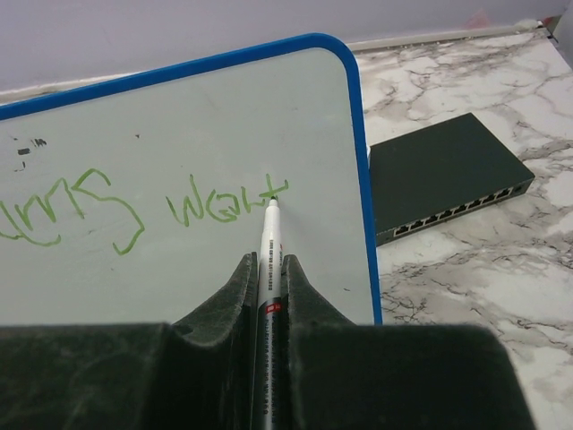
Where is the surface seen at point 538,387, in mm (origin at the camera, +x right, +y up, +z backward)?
(174, -118, -242)

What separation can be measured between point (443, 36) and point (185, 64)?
1.562 feet

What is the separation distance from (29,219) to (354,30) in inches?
19.68

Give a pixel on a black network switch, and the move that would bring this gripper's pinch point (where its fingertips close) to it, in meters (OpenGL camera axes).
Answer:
(448, 174), offset (0.156, 0.061, -0.181)

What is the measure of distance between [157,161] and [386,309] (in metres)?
0.21

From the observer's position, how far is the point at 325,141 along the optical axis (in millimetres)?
182

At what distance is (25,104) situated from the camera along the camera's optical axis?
0.542 ft

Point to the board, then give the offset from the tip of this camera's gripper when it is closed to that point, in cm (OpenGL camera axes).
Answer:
[179,117], offset (-4.8, 6.9, -2.3)

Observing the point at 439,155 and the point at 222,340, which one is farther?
the point at 439,155

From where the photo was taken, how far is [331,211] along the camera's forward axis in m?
0.20

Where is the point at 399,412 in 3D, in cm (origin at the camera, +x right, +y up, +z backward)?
(0.9, -1.6, -2.9)

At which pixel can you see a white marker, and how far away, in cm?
(268, 237), 15.5 cm

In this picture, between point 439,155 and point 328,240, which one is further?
point 439,155

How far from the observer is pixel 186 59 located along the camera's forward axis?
56.9 centimetres

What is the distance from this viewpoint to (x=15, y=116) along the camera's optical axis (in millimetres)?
167

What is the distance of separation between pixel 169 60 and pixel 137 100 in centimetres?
46.7

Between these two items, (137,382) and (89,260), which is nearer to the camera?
(137,382)

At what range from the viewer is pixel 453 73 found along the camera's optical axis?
45.0cm

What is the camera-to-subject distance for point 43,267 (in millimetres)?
208

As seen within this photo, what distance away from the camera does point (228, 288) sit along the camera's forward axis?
10.8 cm
